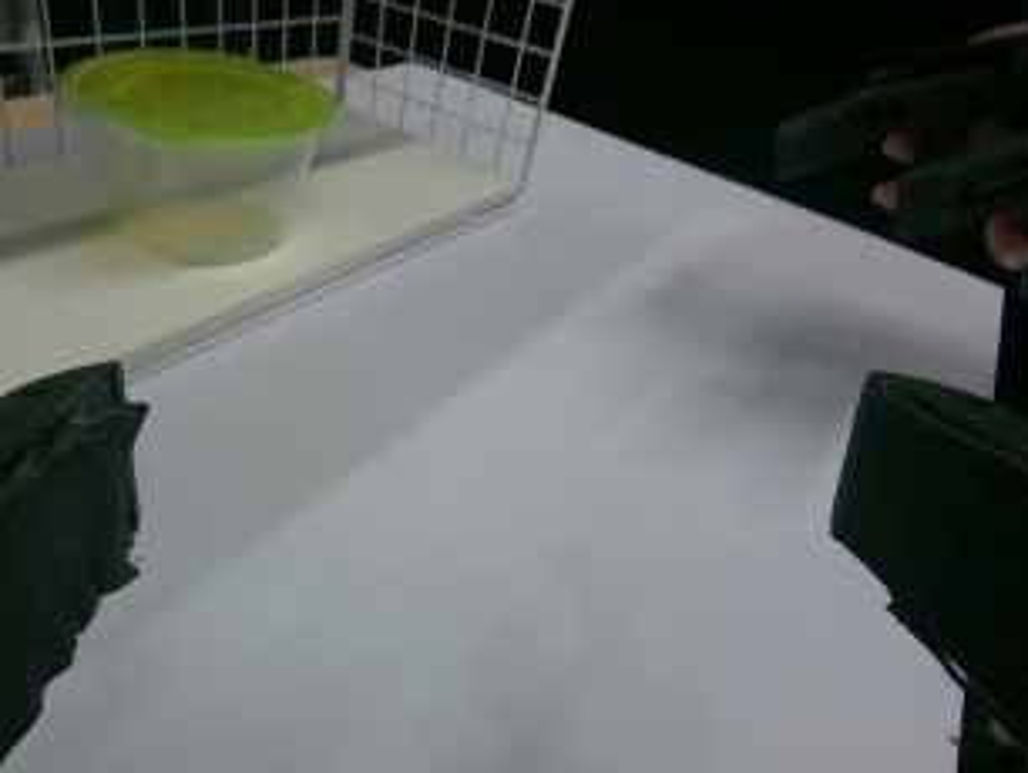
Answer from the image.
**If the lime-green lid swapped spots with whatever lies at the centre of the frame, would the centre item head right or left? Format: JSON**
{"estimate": "left"}

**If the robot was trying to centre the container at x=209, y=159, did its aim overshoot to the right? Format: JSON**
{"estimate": "yes"}

